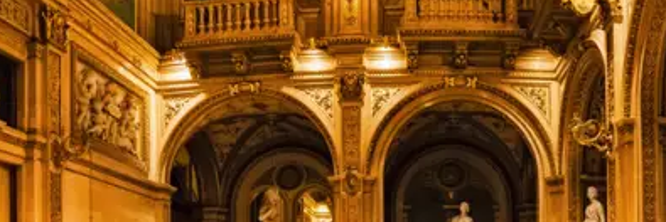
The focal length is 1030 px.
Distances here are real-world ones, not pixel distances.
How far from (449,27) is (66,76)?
6.89 m

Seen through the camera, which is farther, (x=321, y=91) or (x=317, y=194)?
(x=317, y=194)

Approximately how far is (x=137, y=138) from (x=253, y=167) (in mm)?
6962

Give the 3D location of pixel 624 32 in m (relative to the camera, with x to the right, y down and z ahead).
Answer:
(3.55, -0.96, 12.33)

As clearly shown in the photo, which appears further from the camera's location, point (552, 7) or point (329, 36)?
point (329, 36)

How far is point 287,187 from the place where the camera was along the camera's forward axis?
26.7 meters

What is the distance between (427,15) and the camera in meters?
19.0

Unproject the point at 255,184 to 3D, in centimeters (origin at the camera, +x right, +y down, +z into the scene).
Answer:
(-196, 188, 2645)

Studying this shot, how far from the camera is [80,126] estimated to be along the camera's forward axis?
16.4 m

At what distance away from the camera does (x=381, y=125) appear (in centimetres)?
1944

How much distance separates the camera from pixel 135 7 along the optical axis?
19.7m

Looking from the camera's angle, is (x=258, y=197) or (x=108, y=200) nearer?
(x=108, y=200)

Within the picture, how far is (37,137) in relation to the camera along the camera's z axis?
1490 cm

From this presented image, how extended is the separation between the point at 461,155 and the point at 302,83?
286 inches

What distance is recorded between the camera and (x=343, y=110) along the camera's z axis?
63.9 feet

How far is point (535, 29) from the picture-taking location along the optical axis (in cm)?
1810

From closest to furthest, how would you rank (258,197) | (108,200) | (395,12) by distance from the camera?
(108,200) → (395,12) → (258,197)

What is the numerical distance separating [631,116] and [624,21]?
46.7 inches

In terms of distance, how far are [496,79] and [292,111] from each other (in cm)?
469

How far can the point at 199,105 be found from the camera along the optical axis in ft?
66.5

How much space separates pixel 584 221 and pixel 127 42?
8.49 meters

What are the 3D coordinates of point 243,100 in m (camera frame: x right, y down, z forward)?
(-1.72, -0.20, 20.27)

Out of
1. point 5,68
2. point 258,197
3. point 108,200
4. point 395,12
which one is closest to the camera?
point 5,68
